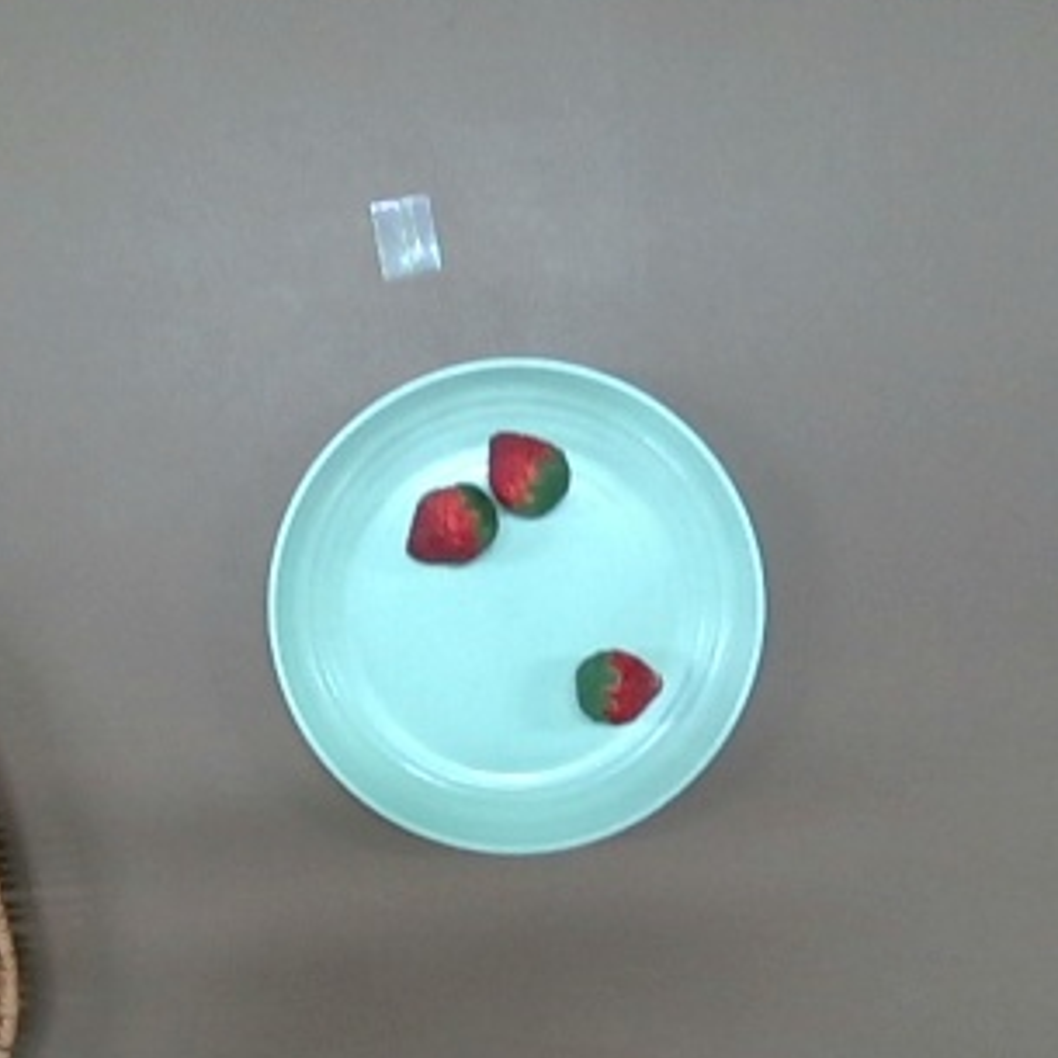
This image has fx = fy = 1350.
Width-wise, the mint-green plate @ <421, 671> comes in at 197 millimeters.
The vector from the berry @ <615, 685> to the strawberry @ <452, 529> has a length of 89 millimeters.
Seen from the camera, the berry @ <615, 685> lies at a depth of 530 millimeters.
